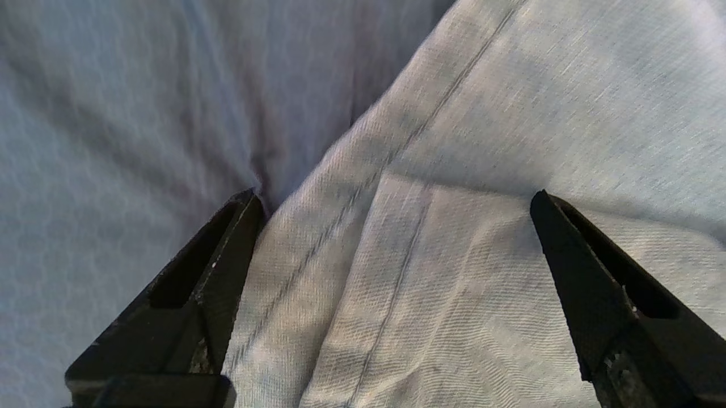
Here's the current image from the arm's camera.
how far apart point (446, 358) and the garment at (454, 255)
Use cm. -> approx 4.0 cm
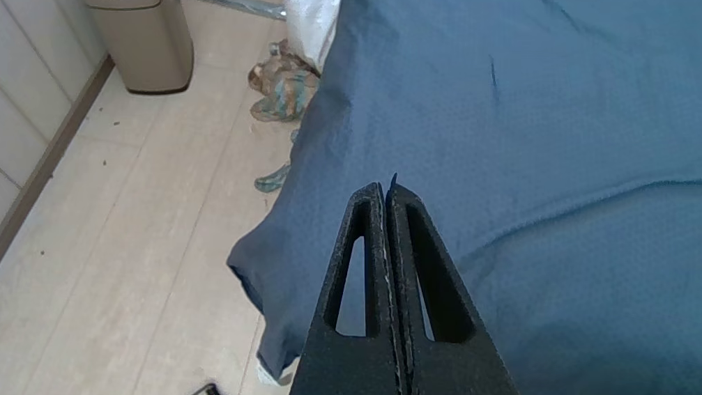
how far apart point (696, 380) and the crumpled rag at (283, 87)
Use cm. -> approx 96.9 cm
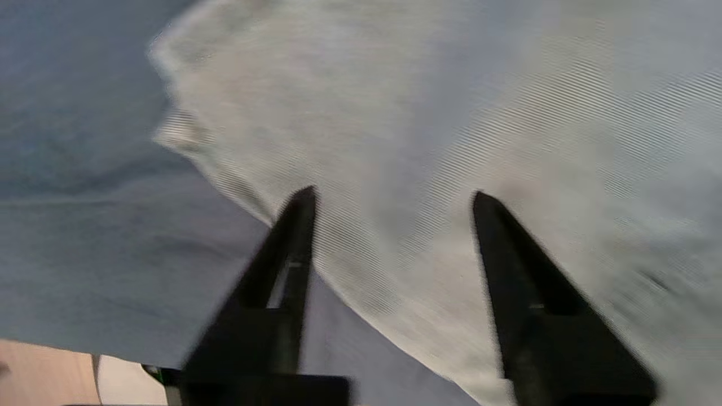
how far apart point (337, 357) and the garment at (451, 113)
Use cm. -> approx 19.7 cm
